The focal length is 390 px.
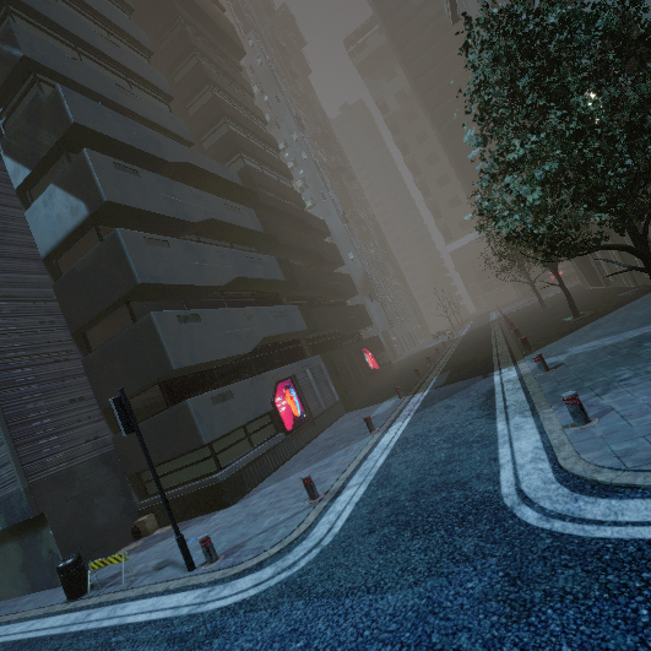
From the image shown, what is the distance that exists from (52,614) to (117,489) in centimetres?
421

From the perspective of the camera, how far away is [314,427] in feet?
57.6

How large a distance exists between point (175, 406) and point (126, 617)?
239 inches

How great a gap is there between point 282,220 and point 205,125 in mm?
9392

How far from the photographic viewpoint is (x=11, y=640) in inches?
315

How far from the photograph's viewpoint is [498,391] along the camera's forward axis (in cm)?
1181

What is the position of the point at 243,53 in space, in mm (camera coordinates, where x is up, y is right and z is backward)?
(25716, -7941, -37869)

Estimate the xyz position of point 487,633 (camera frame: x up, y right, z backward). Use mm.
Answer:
(-2683, 1395, -3404)

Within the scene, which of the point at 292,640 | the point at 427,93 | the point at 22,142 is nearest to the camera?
the point at 292,640

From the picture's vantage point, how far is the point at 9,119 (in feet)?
48.7

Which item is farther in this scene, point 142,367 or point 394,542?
point 142,367

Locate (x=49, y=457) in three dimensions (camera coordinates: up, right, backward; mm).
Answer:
(-4057, -8438, -11275)

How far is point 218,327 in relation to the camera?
14.7 metres

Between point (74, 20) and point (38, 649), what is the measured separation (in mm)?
22771

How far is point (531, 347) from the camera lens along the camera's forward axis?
1607 centimetres

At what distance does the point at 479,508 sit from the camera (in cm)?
557

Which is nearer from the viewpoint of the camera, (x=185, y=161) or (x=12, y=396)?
(x=12, y=396)

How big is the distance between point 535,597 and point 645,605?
2.65 ft

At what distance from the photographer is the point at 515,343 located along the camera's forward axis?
65.0 feet

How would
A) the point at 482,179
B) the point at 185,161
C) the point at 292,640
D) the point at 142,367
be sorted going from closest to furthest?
the point at 292,640 → the point at 482,179 → the point at 142,367 → the point at 185,161

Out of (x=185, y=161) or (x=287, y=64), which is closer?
(x=185, y=161)

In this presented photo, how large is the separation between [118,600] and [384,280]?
6313cm

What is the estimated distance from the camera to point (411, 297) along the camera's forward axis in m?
81.3
